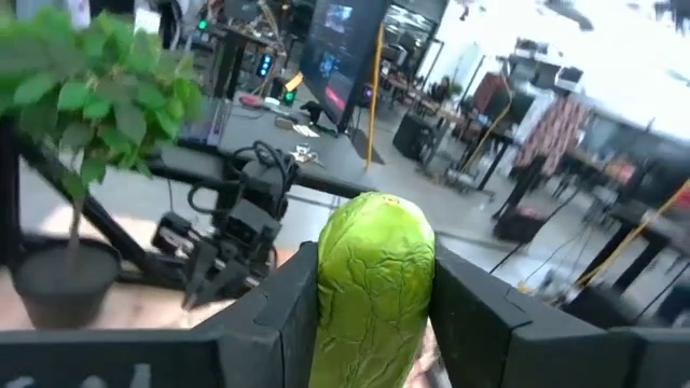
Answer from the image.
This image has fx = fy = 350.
What is the depth value of the spot at (432, 211), in cm? Roughly is fine.
365

please estimate depth for the spot at (450, 365)
In cm, please. Roughly is fine.
9

need distance the spot at (522, 254) to the spot at (432, 211)
In cm, please. Roughly is fine.
97

